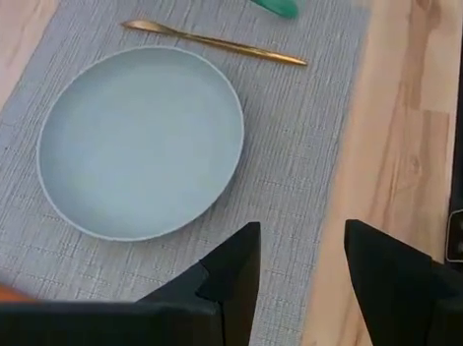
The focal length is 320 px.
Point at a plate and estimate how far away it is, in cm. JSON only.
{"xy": [141, 138], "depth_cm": 31.8}
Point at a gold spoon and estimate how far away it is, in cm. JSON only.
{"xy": [150, 26], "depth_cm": 36.2}
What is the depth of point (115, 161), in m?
0.313
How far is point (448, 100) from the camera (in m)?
0.323
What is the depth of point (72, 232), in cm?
30.1
